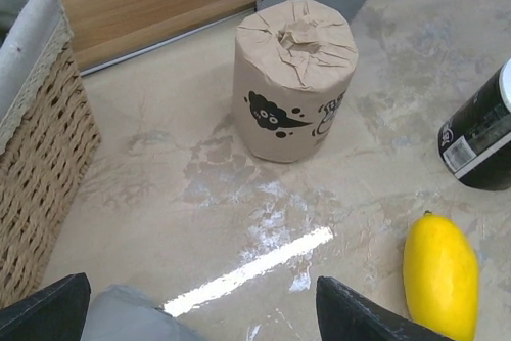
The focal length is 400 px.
Query: Which side edge, left or right, could the yellow mango reach only after the longer sideways trip?
Result: left
Query: Which horizontal direction in the camera image points from the yellow mango toward the tan printed roll: left or right?
Result: left
Query: If this photo were turned upside down, which would then appear lower in it: the yellow mango or the tan printed roll?
Result: the tan printed roll
